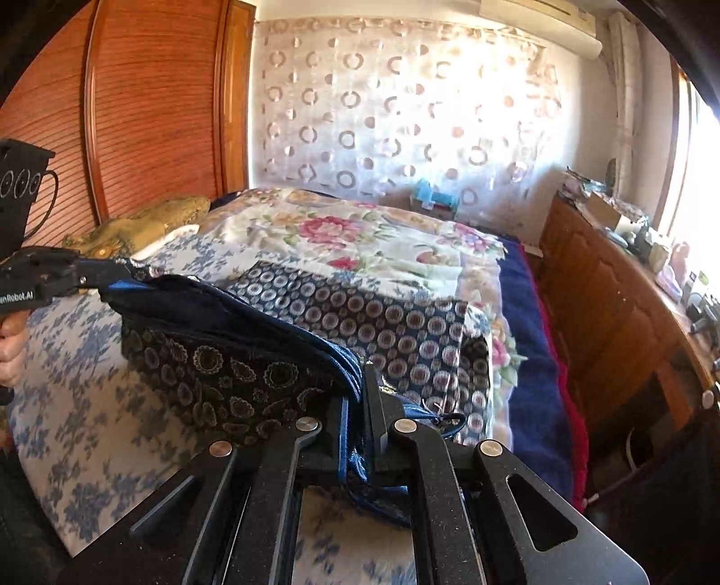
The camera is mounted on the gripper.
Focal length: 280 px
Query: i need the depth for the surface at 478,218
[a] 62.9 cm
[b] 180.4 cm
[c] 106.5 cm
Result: b
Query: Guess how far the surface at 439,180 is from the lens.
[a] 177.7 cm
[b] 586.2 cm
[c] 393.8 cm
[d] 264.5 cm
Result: a
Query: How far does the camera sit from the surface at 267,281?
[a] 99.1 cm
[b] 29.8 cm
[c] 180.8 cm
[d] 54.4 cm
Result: b
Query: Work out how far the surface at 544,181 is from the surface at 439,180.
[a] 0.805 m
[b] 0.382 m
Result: a
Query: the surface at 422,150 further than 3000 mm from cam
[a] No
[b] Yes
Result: a
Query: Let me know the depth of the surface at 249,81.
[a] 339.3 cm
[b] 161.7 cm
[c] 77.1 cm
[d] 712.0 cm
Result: b
